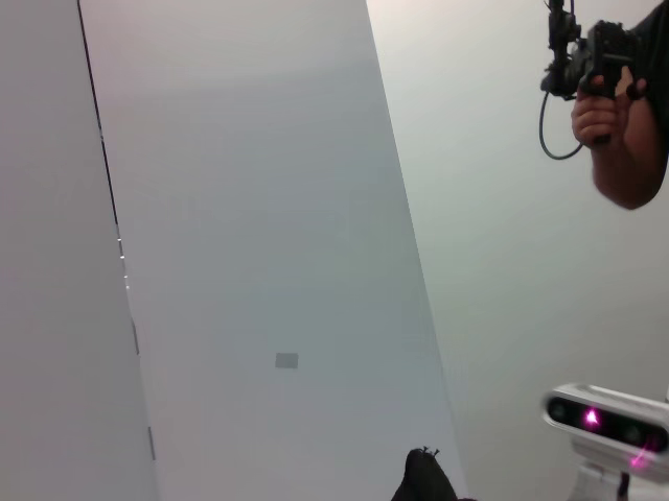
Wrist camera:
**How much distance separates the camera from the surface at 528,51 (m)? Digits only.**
1.904

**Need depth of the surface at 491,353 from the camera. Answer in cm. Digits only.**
188.6

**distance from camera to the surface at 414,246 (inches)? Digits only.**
34.3

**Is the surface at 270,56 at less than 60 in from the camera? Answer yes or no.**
Yes.

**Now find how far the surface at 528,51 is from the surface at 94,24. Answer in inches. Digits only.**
54.0

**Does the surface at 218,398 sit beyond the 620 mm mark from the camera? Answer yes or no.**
Yes.

